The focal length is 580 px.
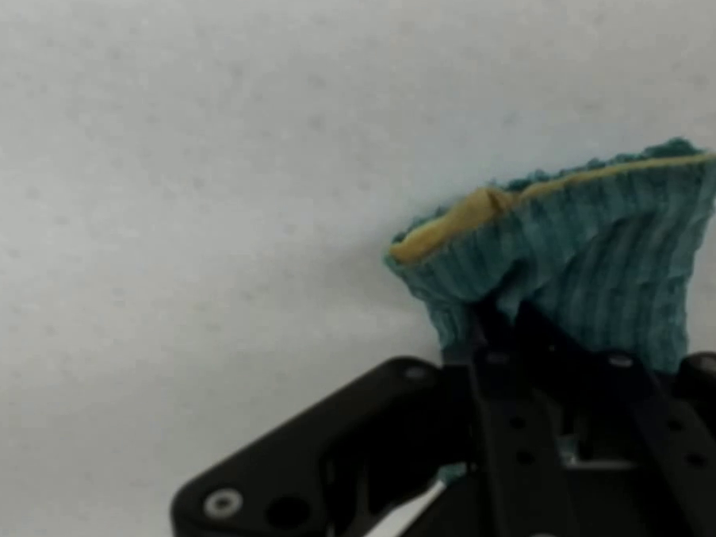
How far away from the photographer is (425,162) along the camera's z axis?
153 mm

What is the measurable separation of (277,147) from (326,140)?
1.3 centimetres

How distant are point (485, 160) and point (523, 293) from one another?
0.036m

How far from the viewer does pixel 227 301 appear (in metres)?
0.184

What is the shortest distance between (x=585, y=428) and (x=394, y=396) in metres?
0.038

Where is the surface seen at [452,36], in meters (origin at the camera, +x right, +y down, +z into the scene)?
(0.022, -0.055, 0.136)

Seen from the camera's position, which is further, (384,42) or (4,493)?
(4,493)

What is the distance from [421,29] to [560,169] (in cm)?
5.0

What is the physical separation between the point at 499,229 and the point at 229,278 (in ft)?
0.277

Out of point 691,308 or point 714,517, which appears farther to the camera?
point 691,308

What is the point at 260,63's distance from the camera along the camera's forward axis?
0.145 m

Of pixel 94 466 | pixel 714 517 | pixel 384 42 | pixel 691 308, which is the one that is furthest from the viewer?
pixel 94 466

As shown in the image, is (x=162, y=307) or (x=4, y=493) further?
(x=4, y=493)

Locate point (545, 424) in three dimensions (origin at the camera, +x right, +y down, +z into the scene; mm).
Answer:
(31, 26, 95)

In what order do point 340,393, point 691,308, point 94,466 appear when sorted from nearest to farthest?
point 340,393 < point 691,308 < point 94,466

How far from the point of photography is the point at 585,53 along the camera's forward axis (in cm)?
13.4

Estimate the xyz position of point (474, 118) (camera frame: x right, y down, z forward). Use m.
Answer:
(0.029, -0.038, 0.145)

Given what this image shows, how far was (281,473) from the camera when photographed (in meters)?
0.091

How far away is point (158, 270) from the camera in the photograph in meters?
0.181

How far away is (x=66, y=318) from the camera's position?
0.638ft

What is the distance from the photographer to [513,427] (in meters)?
0.094

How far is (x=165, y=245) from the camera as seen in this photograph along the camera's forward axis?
17.6 centimetres

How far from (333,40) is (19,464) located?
0.668 ft
